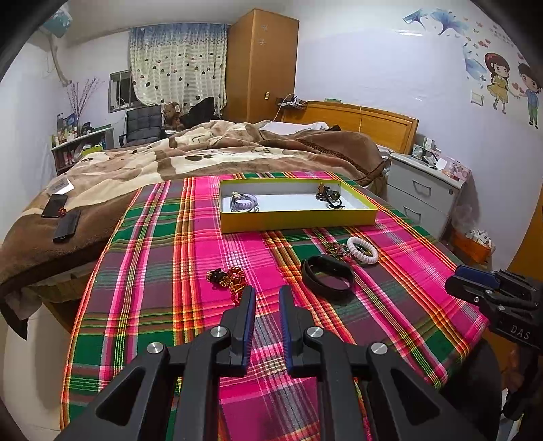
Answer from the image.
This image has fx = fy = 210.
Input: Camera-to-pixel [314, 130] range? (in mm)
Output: The z-distance from the camera to pixel [314, 130] is 1179 mm.
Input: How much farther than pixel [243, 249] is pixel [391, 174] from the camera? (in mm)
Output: Pixel [391, 174] sits deeper in the scene than pixel [243, 249], by 624 mm.
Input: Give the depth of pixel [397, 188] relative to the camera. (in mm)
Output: The distance from the camera to pixel [397, 188] is 890 mm.
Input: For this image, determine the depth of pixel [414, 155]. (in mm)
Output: Pixel [414, 155] has a depth from the camera of 1011 mm.
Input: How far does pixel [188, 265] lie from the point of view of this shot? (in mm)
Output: Along the camera's viewing axis, pixel [188, 265] is 241 mm out.
